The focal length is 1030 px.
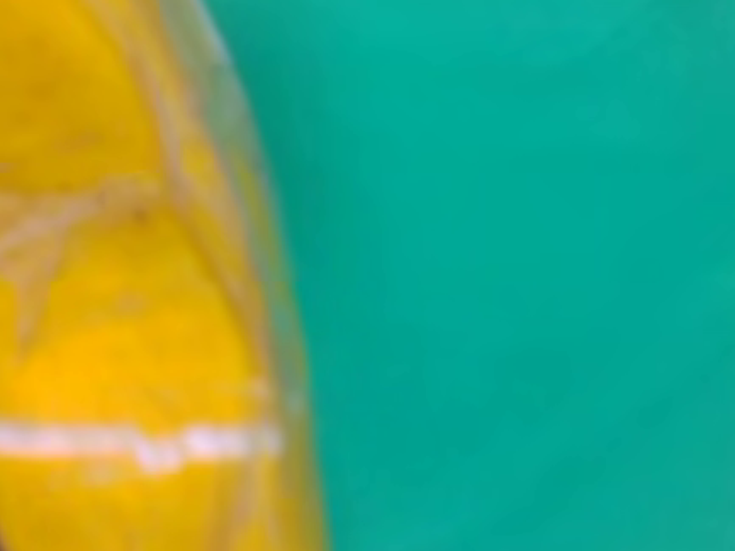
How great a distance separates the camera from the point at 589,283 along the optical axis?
1.060 feet

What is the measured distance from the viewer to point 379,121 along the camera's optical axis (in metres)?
0.308

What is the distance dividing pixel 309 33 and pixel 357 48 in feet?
0.048

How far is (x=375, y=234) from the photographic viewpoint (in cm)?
31.2

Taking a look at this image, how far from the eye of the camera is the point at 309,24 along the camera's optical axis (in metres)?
0.301

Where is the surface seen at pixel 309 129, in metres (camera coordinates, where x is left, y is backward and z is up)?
(0.017, -0.305, 0.043)

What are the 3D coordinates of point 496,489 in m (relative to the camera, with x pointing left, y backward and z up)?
(-0.041, -0.329, -0.068)

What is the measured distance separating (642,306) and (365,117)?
0.106 meters

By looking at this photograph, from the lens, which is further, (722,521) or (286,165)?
(722,521)

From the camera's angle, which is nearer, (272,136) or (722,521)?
(272,136)

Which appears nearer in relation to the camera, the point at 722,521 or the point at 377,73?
the point at 377,73

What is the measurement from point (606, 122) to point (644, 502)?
12.3 centimetres

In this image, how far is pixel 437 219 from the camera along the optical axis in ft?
1.030

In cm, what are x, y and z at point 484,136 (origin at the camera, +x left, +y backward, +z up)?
(-3.6, -31.2, 4.2)

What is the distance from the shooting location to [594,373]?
0.327m

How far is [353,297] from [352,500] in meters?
0.064

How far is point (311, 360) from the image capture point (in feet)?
1.036

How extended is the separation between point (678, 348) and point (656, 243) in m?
0.035

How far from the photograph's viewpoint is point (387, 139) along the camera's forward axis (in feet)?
1.013

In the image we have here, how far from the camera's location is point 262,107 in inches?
11.92

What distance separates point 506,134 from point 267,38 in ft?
0.253
